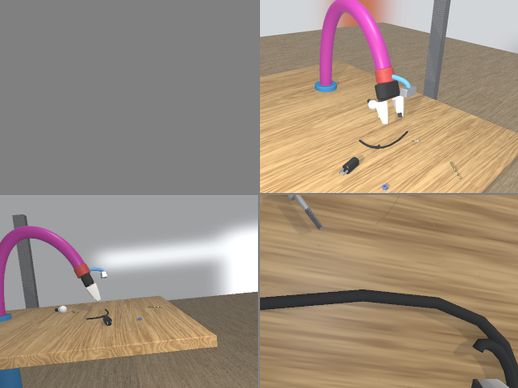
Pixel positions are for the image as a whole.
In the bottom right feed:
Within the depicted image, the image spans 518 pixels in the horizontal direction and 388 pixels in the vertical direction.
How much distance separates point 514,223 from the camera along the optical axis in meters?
0.17

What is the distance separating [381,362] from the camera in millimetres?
145

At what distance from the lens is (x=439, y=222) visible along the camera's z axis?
0.15m

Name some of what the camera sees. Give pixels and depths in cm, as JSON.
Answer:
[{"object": "bolt", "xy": [304, 206], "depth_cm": 13.0}]

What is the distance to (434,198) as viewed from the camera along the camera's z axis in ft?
0.51

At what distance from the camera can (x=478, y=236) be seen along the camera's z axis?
161 mm

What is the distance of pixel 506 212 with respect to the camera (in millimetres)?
166
